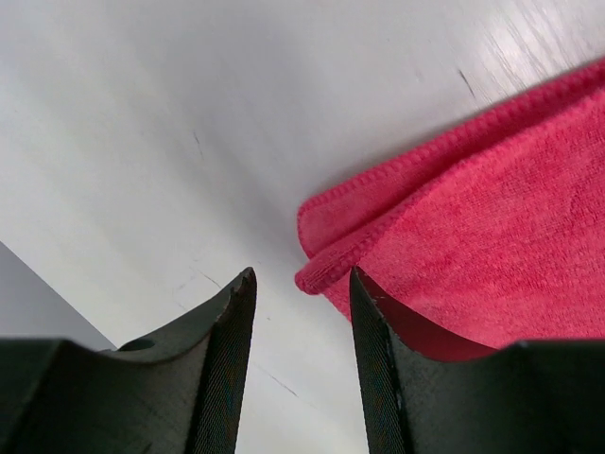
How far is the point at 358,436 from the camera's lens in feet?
0.83

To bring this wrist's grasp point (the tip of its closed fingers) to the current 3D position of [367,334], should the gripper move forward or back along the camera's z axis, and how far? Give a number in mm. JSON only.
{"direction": "back", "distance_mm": 44}

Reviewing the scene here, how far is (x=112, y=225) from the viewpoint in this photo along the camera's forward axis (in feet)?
0.72

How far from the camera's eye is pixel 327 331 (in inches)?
8.17

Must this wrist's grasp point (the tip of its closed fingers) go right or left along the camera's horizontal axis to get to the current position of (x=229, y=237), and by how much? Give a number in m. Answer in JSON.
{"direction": "left", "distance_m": 0.036}

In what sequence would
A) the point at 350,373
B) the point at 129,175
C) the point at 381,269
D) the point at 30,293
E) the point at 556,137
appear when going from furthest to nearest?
the point at 30,293
the point at 350,373
the point at 129,175
the point at 381,269
the point at 556,137

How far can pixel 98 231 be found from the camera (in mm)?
227

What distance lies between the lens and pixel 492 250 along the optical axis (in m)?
0.14

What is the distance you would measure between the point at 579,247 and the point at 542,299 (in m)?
0.03

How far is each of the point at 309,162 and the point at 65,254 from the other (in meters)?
0.20

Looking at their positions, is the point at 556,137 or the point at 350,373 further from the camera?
the point at 350,373

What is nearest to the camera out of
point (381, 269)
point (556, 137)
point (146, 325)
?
point (556, 137)

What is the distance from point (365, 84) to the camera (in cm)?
13.3

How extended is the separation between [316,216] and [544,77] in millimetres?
96

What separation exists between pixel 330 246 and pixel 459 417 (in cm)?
11.5

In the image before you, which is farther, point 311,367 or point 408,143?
point 311,367

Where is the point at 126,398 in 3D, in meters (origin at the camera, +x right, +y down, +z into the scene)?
(-0.023, 0.024, 0.048)

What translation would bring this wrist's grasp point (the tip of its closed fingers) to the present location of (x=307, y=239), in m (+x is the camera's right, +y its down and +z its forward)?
(0.006, -0.010, 0.020)

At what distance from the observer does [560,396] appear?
0.03 m

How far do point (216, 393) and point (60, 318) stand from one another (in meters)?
0.31

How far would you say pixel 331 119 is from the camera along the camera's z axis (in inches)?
5.65

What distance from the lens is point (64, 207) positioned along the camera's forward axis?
226 millimetres

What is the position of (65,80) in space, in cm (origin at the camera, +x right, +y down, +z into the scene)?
(-11.3, -6.8, 17.6)

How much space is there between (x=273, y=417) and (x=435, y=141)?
243 mm

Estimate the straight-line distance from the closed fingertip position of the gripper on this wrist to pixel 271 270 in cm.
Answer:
5.0

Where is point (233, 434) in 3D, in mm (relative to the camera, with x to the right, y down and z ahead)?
(-19, 61, 103)

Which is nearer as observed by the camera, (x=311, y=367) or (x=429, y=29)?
(x=429, y=29)
